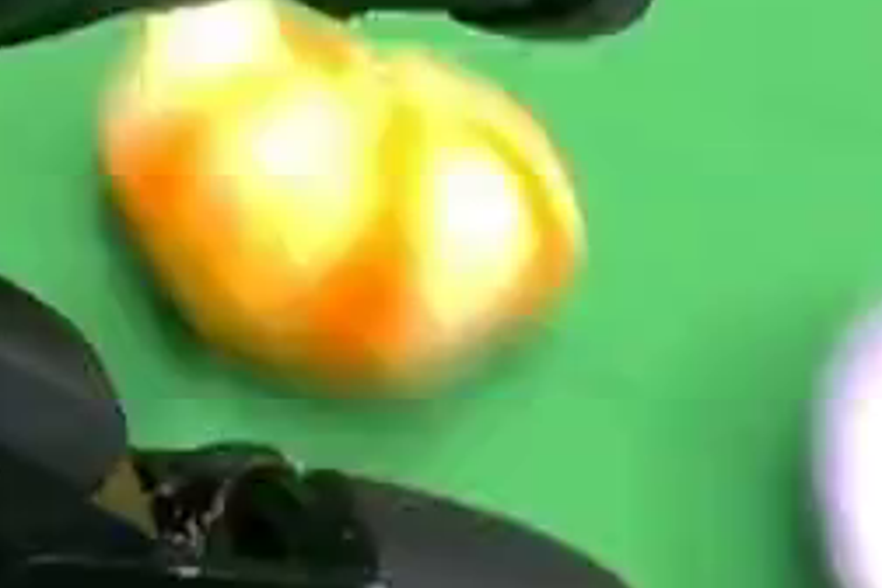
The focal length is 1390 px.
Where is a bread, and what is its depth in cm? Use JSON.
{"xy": [334, 211], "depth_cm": 27.0}
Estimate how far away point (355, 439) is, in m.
0.284
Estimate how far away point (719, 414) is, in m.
0.327
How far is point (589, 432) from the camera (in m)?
0.308
